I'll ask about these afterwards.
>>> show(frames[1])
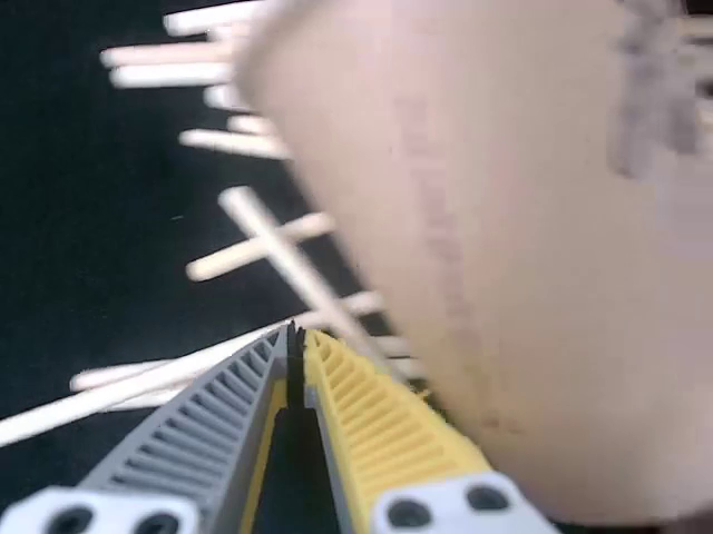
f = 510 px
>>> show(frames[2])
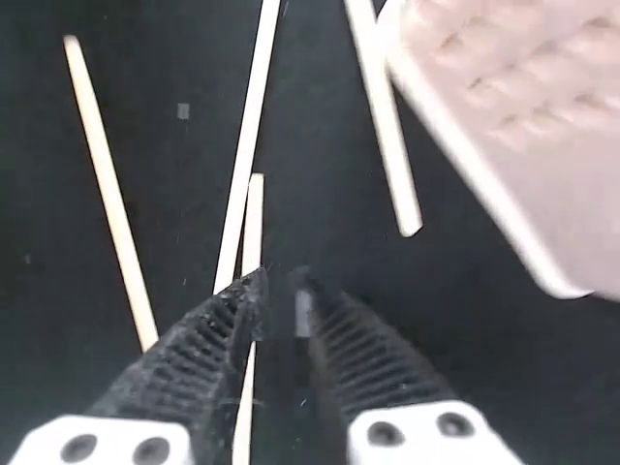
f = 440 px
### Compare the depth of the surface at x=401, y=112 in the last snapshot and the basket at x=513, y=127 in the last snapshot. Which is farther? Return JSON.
{"value": "surface at x=401, y=112 in the last snapshot"}

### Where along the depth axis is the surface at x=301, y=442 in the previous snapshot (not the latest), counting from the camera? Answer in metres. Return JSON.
{"value_m": 0.131}

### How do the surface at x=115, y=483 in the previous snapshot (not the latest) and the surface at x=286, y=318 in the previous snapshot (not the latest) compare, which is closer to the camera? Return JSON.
{"value": "surface at x=115, y=483 in the previous snapshot (not the latest)"}

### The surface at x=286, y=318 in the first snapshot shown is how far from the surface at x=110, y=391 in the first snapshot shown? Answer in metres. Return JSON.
{"value_m": 0.050}

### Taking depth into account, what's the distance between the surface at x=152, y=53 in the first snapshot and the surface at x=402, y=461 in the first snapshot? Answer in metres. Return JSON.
{"value_m": 0.126}

